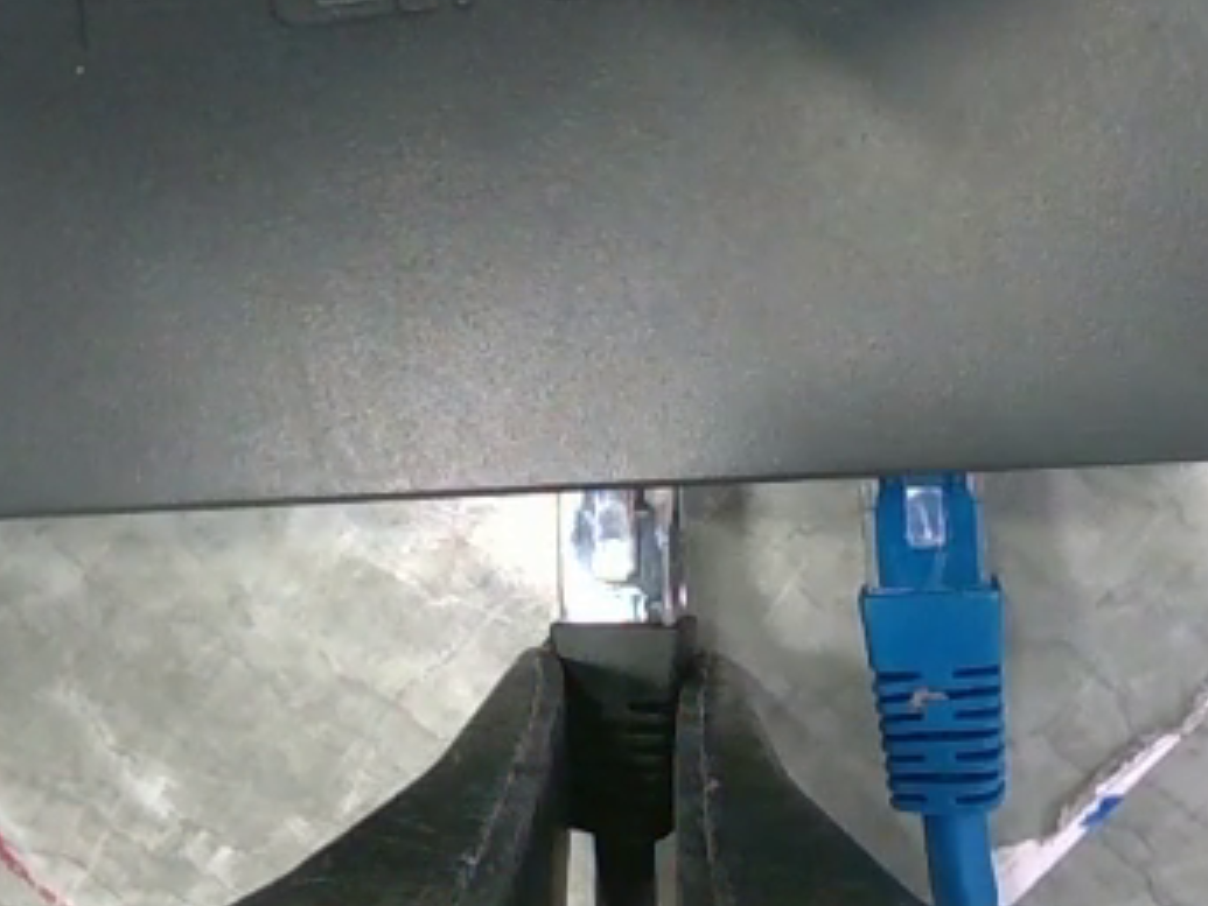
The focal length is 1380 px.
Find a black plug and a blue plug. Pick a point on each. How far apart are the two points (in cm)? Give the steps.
Black plug: pixel (621, 561), depth: about 13.5 cm
Blue plug: pixel (933, 631), depth: about 13.0 cm
Difference in the image plane: about 3.0 cm
Depth difference = 13.5 - 13.0 = 0.5 cm
Straight-line distance = sqrt(difference in the image plane^2 + depth difference^2) = sqrt(3.0^2 + 0.5^2) = 3.0 cm
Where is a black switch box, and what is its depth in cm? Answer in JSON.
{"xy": [404, 106], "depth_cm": 12.3}
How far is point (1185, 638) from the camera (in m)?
0.143
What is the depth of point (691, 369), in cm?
12.2
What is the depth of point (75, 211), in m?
0.129
